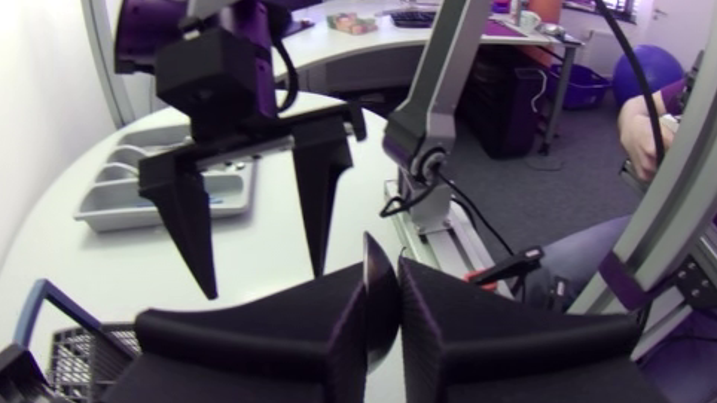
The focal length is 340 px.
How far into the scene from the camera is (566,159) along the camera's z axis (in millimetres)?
1767

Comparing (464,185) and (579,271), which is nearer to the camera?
(579,271)

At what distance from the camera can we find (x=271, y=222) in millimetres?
520

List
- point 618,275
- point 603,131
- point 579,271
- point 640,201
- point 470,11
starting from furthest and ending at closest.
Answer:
point 603,131 > point 640,201 > point 579,271 > point 470,11 > point 618,275

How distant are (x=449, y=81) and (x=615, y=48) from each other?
326.1cm

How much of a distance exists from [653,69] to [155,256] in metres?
2.914

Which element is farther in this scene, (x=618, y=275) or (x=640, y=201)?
(x=640, y=201)

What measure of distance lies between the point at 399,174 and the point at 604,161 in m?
1.990

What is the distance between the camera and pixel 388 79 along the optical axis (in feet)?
7.532

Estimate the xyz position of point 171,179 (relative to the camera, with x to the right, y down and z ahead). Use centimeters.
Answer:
(-11.5, -1.2, 18.4)

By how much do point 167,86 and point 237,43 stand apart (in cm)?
4.4

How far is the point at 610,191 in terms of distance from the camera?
1542 millimetres

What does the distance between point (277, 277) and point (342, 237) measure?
0.113 meters

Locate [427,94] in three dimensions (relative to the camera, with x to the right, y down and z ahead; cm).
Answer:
(7.6, -11.8, 35.3)

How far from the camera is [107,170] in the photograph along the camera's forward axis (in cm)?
56.2

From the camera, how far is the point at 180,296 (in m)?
0.417

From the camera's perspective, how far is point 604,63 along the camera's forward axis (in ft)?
7.800

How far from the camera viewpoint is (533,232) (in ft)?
4.541

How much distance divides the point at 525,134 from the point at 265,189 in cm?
160.3

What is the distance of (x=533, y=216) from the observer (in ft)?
4.785

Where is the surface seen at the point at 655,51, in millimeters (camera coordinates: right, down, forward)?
(2253, -1112, 1624)

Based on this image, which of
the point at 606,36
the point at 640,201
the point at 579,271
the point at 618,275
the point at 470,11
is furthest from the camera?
the point at 606,36
